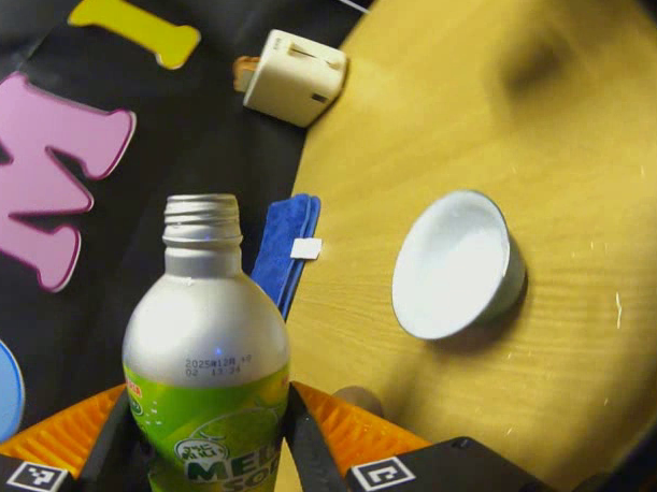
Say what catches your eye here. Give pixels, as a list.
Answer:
- white open teacup (454, 265)
- green-labelled silver water bottle (210, 365)

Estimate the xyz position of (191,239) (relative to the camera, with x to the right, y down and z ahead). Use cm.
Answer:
(-4.2, -0.2, 9.9)

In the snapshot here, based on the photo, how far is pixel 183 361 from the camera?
0.087m

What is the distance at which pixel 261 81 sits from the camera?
1.665 ft

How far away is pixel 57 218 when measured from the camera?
0.351 metres

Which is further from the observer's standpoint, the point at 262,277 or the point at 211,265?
the point at 262,277

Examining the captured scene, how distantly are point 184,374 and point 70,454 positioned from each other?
4.7 cm

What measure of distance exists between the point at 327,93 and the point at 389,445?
0.559 meters

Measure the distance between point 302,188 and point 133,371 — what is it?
19.99 inches

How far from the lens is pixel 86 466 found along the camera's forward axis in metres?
0.059

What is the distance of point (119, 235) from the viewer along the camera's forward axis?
0.407 metres

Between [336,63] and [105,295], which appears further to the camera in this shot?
[336,63]

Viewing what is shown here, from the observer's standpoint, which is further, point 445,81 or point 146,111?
point 146,111

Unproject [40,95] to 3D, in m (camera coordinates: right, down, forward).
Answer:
(-0.423, -0.277, 0.343)

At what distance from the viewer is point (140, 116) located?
447 mm

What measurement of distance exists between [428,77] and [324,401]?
35.1cm

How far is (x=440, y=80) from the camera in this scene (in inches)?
11.88

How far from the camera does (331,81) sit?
507 mm
